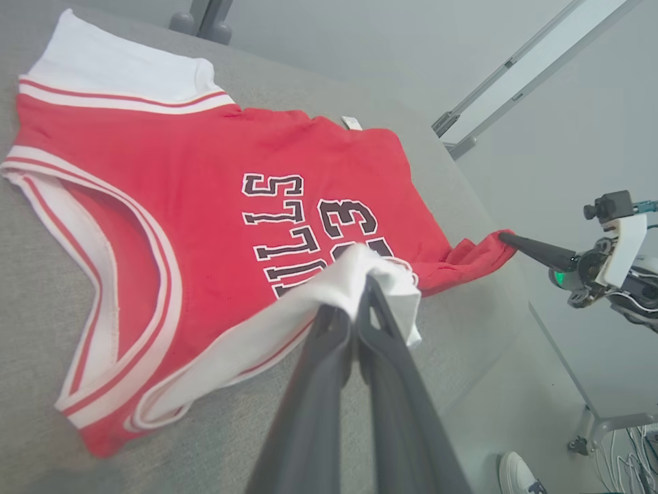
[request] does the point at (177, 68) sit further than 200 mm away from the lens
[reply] Yes.
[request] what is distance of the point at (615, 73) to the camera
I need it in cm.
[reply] 89.7
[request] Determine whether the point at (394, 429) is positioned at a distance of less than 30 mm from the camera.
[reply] No.
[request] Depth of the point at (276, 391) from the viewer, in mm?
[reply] 230
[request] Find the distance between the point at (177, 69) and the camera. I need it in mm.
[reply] 317
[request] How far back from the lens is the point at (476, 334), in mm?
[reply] 406
